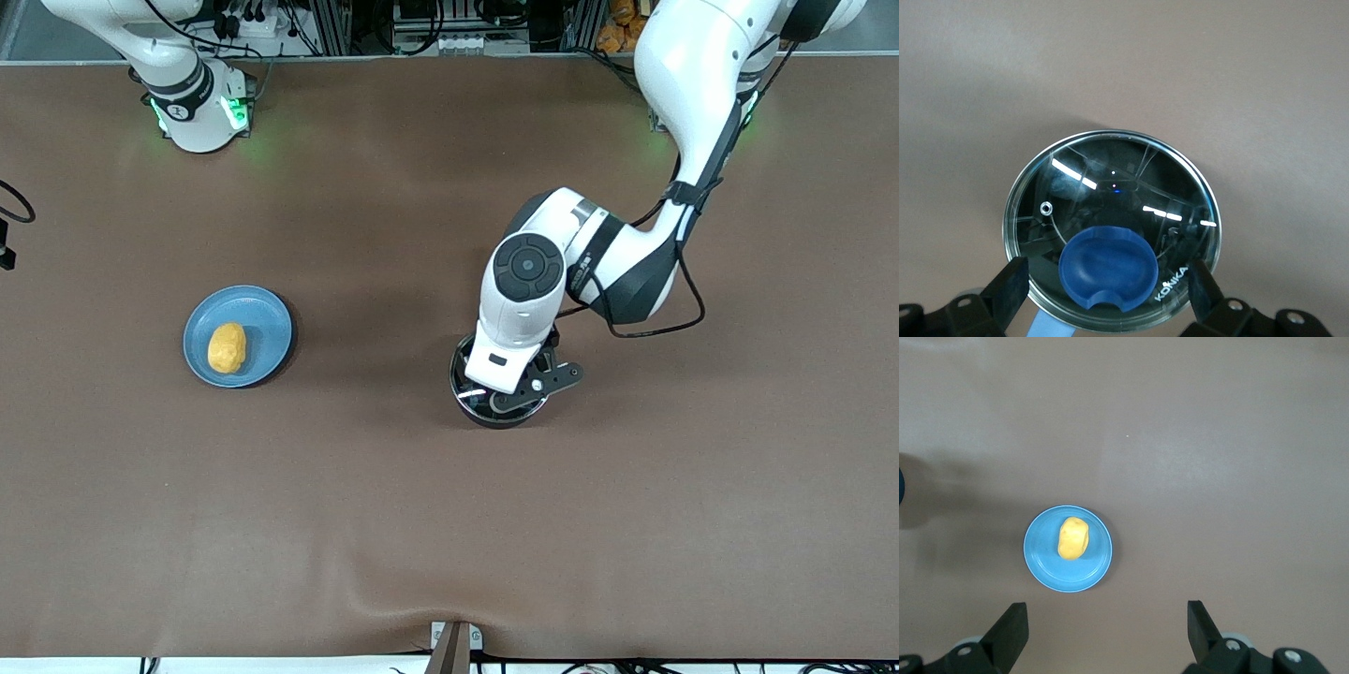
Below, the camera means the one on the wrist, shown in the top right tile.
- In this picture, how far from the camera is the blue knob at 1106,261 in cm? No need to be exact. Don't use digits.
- seventeen centimetres
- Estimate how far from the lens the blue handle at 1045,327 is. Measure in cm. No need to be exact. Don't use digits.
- twenty-three centimetres
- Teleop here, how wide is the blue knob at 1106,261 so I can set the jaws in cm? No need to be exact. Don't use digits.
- six centimetres
